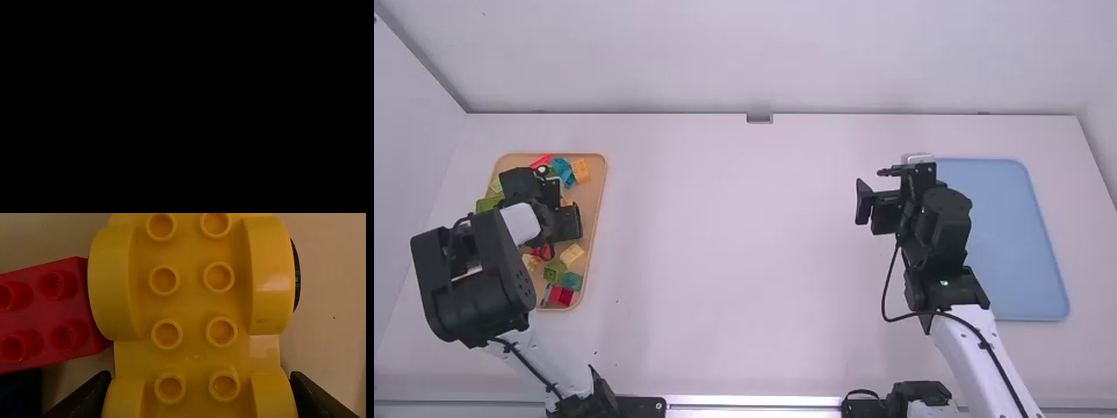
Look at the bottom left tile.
what correction lines the end effector up with the long red block at pixel column 31, row 315? horizontal and vertical
Report lengths in cm. Reply in plain English.
You'd go 5.2 centimetres left and 2.8 centimetres up.

Estimate the camera's range to the long red block at pixel column 31, row 315. Report lengths in cm. Reply in plain English.
Its depth is about 8.4 centimetres.

How far should you strafe to line up with the dark blue block at pixel column 6, row 412 in cm? Reply in plain English.
Approximately 5.9 centimetres left.

